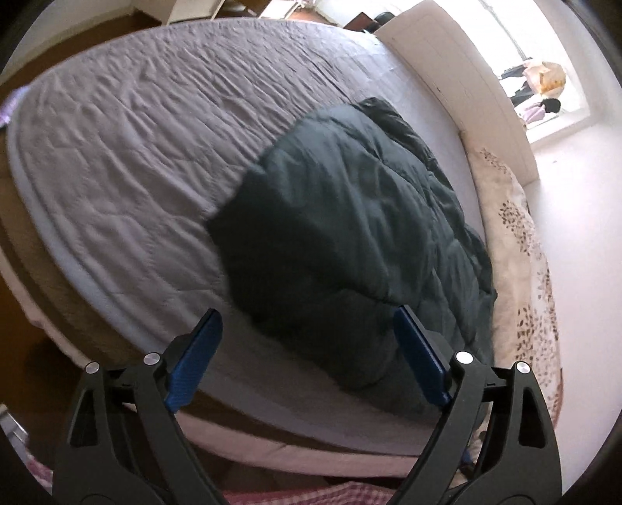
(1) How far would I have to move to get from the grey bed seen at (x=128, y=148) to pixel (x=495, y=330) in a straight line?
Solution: 35.8 inches
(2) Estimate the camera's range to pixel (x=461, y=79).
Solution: 44.8 inches
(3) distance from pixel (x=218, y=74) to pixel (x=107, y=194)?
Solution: 7.4 inches
